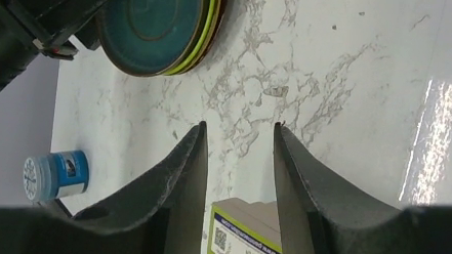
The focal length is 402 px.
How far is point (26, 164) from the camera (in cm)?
55.9
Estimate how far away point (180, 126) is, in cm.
41.3
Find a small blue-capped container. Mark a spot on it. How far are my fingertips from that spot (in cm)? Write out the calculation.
Where the fingertips would meet: pixel (241, 134), depth ≈ 14.9 cm
Small blue-capped container: pixel (54, 175), depth ≈ 54.3 cm
Ahead = object depth - fingertip depth = 54.3 - 14.9 = 39.4 cm
Right of the fingertips ≈ -25.9 cm
Down from the fingertips ≈ 11.1 cm
Straight-line distance = √(ahead² + right² + down²) = √(39.4² + (-25.9)² + 11.1²) = 48.4 cm
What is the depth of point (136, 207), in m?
0.077
